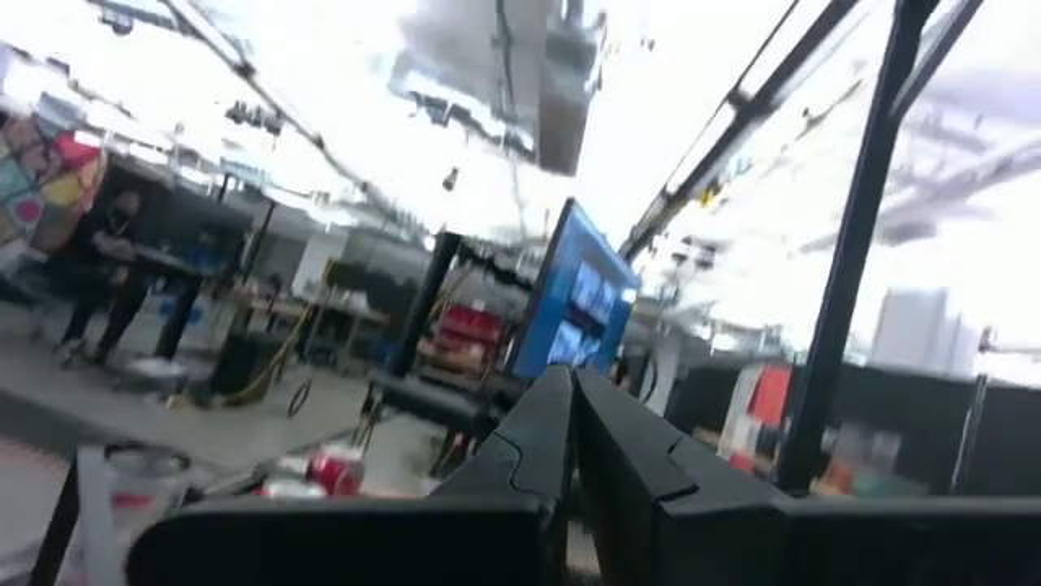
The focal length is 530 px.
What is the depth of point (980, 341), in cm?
305.8
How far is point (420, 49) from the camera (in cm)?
355.4
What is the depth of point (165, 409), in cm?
342.5
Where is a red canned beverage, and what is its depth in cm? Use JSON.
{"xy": [337, 461], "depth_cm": 59.9}
